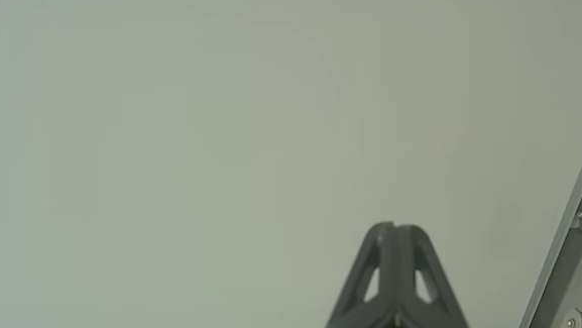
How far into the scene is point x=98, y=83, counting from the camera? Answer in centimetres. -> approx. 67.0 cm
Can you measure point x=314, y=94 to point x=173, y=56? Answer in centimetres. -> approx. 17.8 cm
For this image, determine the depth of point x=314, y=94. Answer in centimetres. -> approx. 66.8 cm
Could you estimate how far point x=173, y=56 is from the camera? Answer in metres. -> approx. 0.651 m
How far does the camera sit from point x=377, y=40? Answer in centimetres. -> approx. 62.9 cm
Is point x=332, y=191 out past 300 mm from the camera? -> yep
